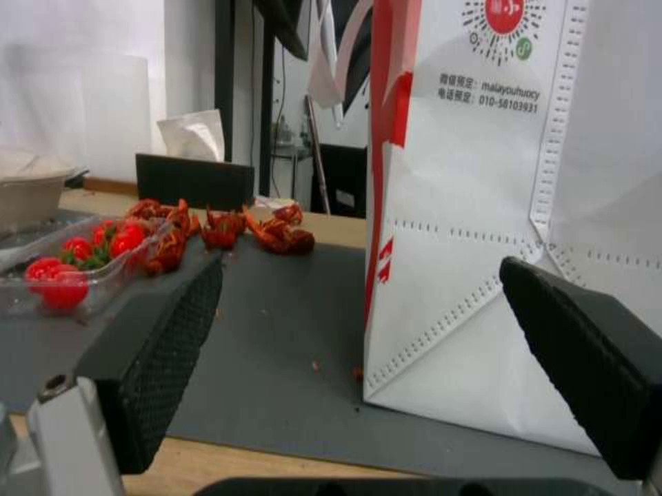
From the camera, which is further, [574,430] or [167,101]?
[167,101]

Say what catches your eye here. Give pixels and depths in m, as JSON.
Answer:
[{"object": "takeout bag", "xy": [483, 206], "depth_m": 0.188}]

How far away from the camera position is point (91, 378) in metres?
0.070

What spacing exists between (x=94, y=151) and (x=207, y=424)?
77.8 centimetres

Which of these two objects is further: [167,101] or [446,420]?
[167,101]

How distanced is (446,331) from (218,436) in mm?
142

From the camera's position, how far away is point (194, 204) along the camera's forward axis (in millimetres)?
714

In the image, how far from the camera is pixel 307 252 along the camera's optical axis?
20.21 inches

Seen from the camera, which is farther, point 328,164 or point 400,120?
point 328,164

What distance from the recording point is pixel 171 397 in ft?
0.283

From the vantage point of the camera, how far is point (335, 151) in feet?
8.988

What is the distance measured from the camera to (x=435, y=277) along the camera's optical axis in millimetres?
197

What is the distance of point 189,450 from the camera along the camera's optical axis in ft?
0.603

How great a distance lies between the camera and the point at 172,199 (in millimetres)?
709

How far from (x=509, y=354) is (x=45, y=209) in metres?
0.589

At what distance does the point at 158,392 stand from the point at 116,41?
2.945 ft

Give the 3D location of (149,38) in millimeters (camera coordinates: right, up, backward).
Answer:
(-414, 358, -752)

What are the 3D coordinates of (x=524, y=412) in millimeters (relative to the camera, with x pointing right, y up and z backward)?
(114, -73, -199)
